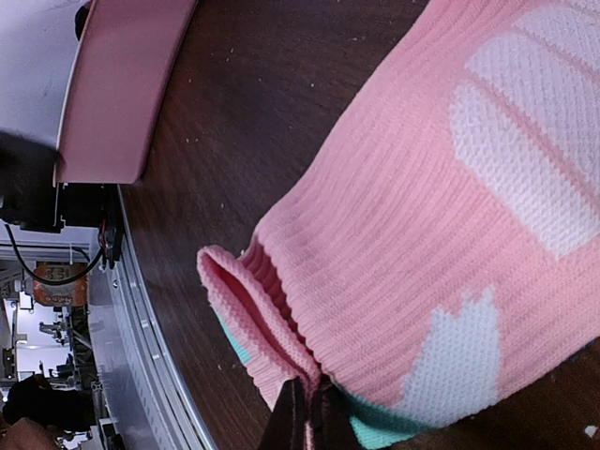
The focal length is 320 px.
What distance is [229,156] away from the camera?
0.483 ft

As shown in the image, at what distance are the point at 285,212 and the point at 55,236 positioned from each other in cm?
69.4

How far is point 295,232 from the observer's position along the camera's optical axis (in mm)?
101

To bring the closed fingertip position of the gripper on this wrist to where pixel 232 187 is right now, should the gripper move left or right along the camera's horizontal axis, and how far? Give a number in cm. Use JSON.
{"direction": "left", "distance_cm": 3.5}

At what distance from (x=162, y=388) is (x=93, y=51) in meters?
0.270

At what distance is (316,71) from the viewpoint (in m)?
0.107

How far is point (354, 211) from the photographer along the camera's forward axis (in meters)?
0.084

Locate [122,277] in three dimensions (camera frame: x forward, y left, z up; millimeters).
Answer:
(318, 207, -61)

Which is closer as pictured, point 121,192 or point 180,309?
point 180,309

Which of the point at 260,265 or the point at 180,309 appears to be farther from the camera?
the point at 180,309

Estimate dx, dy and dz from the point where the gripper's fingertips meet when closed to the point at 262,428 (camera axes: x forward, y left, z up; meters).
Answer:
(0.029, 0.020, -0.037)

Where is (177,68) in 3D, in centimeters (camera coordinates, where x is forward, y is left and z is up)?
(22.4, 10.3, 12.5)

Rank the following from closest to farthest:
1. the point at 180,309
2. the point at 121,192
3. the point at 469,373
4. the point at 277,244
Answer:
the point at 469,373, the point at 277,244, the point at 180,309, the point at 121,192

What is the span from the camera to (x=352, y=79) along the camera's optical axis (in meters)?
0.094

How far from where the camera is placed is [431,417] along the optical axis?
0.063 metres

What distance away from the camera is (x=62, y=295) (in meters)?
0.603

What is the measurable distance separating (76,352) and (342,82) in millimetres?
3566

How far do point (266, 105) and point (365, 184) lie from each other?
68 millimetres

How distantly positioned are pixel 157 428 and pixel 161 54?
32.8cm

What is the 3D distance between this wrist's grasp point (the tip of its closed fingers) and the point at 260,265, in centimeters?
4.6

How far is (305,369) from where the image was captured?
0.087 m

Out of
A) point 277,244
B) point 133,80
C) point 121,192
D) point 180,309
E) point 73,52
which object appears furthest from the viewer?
point 73,52

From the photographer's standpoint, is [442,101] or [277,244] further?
[277,244]

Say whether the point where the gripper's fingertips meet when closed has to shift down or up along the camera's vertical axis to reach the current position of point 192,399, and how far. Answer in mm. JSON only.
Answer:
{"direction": "down", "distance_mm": 61}

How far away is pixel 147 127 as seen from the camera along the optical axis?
0.243 metres

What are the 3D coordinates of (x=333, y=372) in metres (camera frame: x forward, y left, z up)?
(0.082, -0.008, -0.042)

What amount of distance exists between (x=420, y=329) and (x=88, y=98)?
0.856 feet
